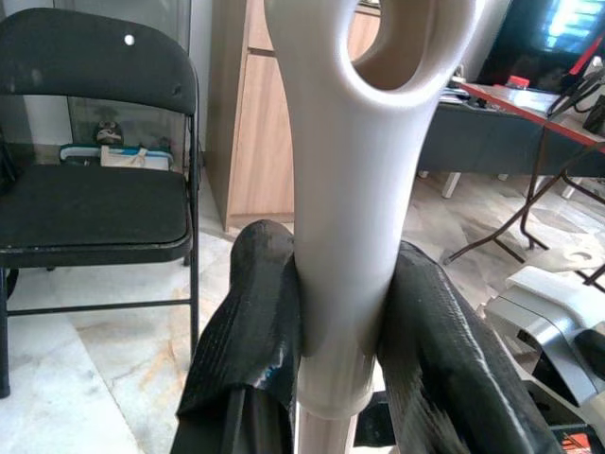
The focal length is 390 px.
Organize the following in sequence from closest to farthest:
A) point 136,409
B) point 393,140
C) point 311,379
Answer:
point 393,140 < point 311,379 < point 136,409

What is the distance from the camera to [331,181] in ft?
0.210

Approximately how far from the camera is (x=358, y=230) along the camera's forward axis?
0.218 feet

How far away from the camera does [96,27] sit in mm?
813

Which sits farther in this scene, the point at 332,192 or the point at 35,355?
the point at 35,355

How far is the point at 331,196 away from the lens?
0.214ft

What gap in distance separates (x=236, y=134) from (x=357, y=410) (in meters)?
1.213

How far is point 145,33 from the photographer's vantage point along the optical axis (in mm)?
834

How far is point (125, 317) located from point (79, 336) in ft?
0.371

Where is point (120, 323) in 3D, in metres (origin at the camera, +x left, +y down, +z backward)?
(0.491, 0.268, -1.020)

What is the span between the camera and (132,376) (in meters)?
0.909

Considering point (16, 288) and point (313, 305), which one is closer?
point (313, 305)

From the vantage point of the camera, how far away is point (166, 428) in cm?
83.1

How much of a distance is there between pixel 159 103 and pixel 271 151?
0.519m

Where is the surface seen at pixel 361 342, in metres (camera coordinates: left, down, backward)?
(-0.013, 0.026, -0.084)

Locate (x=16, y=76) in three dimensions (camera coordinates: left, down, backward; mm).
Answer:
(576, -294, -770)

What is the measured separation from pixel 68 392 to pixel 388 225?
3.358 ft

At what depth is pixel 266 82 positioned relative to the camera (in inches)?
47.01

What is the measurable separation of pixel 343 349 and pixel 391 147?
0.150 feet

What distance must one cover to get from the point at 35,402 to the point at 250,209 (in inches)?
33.05

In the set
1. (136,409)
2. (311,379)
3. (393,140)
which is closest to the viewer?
(393,140)

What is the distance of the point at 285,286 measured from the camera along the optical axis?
0.071 metres

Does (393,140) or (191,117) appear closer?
(393,140)
